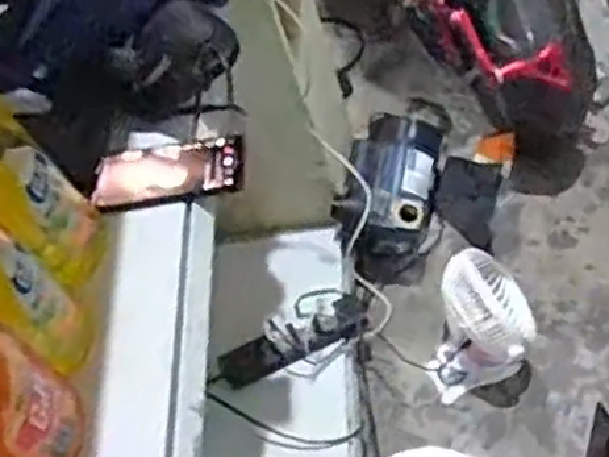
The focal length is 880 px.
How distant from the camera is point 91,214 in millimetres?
916

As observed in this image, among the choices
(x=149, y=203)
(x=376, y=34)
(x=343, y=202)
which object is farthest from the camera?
(x=376, y=34)

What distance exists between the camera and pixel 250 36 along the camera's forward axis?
1.32 m

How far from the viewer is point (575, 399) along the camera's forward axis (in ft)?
4.35

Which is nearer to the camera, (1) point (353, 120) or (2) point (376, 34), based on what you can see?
(1) point (353, 120)

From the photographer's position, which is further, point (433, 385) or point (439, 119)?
point (439, 119)

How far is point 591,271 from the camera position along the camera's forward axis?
146.2cm

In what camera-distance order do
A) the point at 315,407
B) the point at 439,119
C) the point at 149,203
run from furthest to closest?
the point at 439,119
the point at 315,407
the point at 149,203

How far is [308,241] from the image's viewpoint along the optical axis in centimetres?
148.6

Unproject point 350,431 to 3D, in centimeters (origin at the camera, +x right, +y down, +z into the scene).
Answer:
(6.9, 29.9, 128.8)

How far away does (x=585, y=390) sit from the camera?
4.385ft

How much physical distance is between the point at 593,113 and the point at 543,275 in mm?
350

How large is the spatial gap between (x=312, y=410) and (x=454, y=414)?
22.9cm

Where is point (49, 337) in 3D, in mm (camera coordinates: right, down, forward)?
(-213, 96, 805)

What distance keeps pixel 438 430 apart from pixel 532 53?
23.82 inches

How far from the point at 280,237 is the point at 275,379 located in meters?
0.26

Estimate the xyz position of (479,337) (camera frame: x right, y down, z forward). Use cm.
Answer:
(25.2, 15.7, 124.0)

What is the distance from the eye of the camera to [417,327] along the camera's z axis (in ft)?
4.73

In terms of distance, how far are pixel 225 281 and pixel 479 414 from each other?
457mm

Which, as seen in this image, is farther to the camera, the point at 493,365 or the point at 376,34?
the point at 376,34

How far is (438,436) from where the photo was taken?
1.34 metres

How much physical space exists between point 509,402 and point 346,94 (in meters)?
0.68

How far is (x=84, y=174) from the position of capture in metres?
0.99
